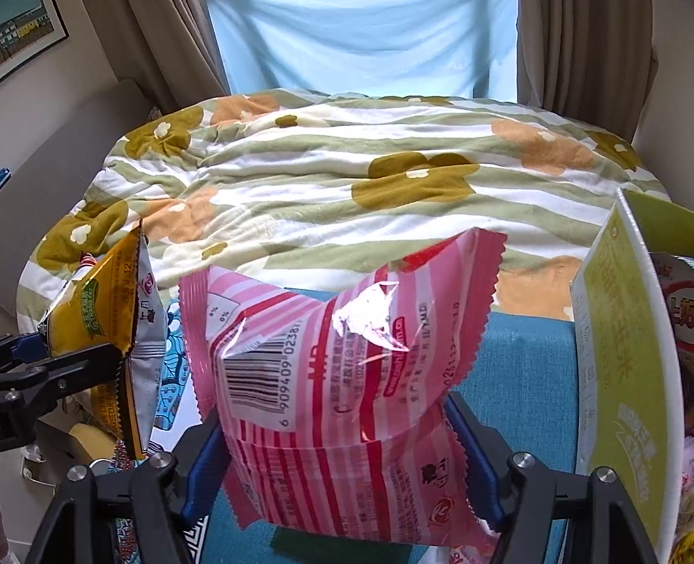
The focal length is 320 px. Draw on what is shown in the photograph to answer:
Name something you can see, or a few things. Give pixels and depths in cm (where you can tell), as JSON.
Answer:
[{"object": "pink striped snack bag", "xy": [339, 355], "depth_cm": 7.4}, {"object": "gold bag", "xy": [119, 314], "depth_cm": 11.3}, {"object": "green-and-white box", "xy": [631, 375]}]

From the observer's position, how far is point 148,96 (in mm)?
978

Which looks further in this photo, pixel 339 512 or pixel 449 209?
pixel 449 209

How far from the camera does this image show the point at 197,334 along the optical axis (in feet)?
0.282

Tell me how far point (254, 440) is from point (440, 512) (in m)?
0.063

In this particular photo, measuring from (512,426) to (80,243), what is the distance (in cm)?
92.5

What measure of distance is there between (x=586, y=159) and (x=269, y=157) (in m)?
0.789

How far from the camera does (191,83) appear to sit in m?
0.941

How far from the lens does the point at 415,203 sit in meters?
0.537

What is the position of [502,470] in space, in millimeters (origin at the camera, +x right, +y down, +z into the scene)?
(41, 48, 64)

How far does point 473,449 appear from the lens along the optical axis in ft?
0.241

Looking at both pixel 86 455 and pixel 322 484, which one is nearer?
pixel 322 484

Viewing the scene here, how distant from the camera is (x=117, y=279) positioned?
109mm

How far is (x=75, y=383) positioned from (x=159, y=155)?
0.941 metres

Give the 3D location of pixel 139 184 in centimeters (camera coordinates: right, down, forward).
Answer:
(-57.5, -29.0, 71.4)

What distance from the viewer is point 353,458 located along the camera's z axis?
0.239 ft

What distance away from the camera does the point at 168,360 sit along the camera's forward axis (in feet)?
0.834

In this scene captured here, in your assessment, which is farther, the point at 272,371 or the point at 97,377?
the point at 97,377
